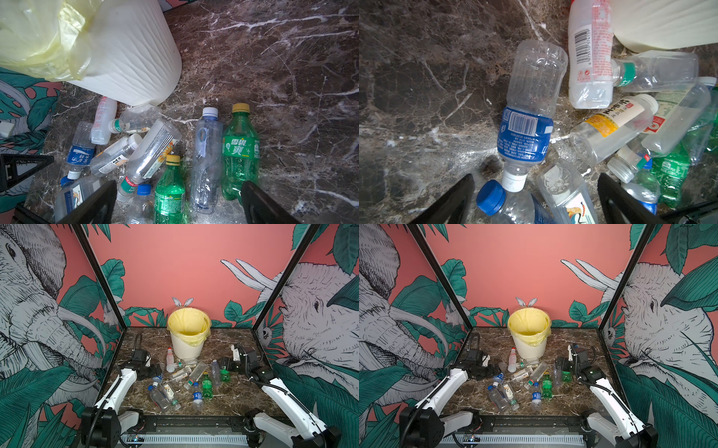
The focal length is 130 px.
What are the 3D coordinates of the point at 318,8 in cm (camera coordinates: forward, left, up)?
(26.7, -29.9, 21.4)

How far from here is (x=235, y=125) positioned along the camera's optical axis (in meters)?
0.23

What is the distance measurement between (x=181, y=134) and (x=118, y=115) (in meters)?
0.24

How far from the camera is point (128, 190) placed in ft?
0.95

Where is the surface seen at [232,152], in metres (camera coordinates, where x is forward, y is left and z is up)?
(0.212, -0.092, -0.058)

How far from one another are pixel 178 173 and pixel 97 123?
0.27 meters

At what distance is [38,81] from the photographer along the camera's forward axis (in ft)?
1.89

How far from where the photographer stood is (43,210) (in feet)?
1.45

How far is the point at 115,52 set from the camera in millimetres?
186

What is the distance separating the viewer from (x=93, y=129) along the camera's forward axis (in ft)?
1.16

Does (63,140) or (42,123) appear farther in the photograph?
(42,123)

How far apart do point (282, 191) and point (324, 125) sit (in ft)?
0.43

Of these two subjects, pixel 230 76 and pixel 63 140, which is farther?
pixel 63 140

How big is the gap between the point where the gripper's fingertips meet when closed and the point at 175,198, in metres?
0.17

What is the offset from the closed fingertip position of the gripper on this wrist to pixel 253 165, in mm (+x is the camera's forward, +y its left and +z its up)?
(107, -122, -25)

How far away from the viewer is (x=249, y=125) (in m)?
0.23

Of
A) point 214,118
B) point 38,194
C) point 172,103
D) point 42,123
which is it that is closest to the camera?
point 214,118

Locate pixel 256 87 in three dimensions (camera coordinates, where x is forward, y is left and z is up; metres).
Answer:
(0.277, -0.175, 0.057)

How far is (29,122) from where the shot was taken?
1.784 ft

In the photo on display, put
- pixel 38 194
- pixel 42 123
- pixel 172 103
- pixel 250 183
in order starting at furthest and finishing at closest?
pixel 42 123 > pixel 38 194 > pixel 172 103 > pixel 250 183

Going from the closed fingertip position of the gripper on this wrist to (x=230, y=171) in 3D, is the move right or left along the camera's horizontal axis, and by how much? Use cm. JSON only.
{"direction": "right", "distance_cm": 8.9}

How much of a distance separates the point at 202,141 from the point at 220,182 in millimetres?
75

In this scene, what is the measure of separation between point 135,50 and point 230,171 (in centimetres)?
24.6

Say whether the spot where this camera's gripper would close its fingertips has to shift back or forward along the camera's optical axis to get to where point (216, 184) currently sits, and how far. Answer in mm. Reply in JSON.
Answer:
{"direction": "forward", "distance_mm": 128}

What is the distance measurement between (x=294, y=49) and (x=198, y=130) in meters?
0.26

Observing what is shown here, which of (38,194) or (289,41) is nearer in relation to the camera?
(289,41)

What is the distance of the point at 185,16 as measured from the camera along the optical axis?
0.41 m
